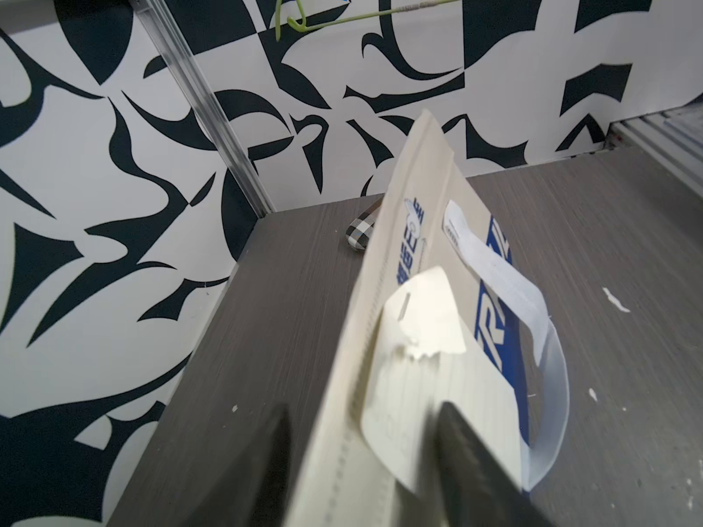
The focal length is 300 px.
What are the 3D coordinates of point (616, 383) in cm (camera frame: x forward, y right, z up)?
(27.7, 25.2, -10.7)

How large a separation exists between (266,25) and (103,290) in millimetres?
443

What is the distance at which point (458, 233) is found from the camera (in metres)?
0.159

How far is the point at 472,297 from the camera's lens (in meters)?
0.149

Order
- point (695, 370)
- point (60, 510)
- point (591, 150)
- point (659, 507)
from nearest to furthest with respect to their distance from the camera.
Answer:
point (659, 507) → point (695, 370) → point (60, 510) → point (591, 150)

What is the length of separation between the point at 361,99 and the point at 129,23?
368 mm

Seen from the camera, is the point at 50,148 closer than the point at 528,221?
Yes

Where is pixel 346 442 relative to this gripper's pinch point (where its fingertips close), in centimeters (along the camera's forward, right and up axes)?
(-2.3, -0.4, 0.6)

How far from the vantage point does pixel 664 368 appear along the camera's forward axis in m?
0.274

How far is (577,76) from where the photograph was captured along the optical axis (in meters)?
0.490

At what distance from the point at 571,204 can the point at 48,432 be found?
707mm

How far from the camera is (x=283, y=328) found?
17.37 inches

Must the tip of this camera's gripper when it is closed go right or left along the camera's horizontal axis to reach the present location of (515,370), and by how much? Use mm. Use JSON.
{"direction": "right", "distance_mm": 81}

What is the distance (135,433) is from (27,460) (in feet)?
0.330

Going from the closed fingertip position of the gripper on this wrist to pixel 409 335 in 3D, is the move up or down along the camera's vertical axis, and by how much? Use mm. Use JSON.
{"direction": "up", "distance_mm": 26}

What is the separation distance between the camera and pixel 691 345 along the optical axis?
0.279 m

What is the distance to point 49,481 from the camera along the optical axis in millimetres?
310

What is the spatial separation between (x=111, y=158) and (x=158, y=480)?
0.377 metres

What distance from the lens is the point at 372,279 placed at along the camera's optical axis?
0.096 metres

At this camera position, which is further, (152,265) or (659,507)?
(152,265)

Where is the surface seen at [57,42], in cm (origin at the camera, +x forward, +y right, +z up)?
(34.6, -34.5, 24.2)

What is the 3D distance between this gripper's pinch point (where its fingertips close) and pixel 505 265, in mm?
129

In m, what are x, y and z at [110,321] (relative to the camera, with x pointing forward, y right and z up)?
(0.378, -0.301, -0.068)

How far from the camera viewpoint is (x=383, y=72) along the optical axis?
0.507 m

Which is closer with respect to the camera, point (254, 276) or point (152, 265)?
point (152, 265)

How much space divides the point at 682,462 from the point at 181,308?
58.9 cm

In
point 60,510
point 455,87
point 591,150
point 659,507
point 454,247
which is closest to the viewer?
point 454,247
